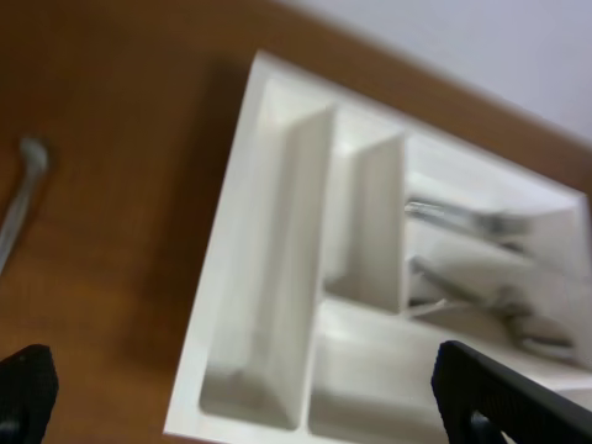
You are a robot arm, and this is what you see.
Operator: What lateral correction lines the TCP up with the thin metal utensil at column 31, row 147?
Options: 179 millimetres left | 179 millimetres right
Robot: 179 millimetres left
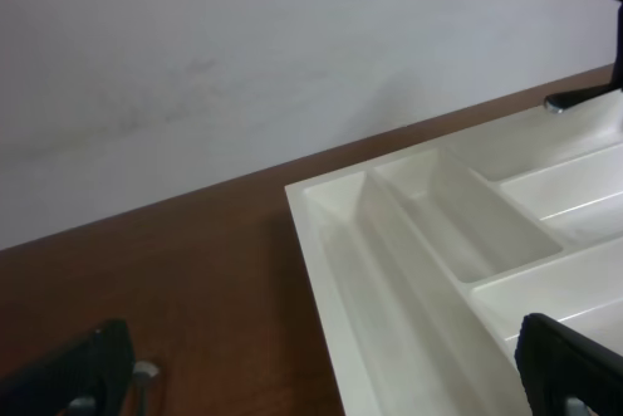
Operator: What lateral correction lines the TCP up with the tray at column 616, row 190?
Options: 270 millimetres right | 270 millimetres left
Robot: 270 millimetres right
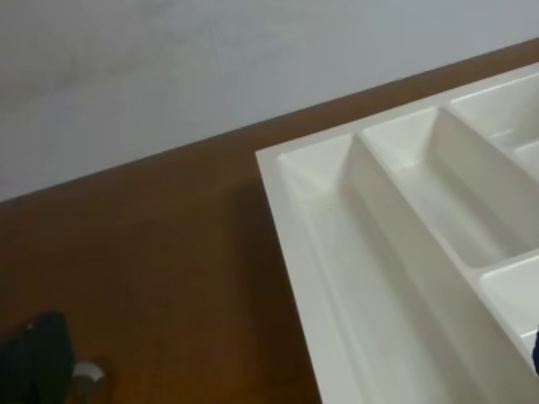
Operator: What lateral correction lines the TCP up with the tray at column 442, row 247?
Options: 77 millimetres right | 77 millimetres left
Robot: 77 millimetres right
